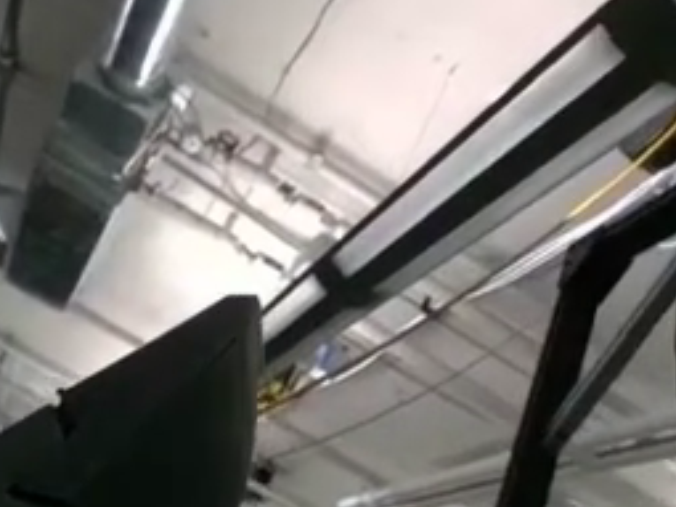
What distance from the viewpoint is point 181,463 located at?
0.080 meters

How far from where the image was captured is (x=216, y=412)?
0.088 m

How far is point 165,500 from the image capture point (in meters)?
0.077

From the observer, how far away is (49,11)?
2.431 metres

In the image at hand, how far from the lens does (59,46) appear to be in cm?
253.1

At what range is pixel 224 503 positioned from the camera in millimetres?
94

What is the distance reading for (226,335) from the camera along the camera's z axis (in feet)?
0.308

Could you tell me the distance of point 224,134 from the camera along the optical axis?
2540 mm

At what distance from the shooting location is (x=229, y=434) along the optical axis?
9.4 centimetres
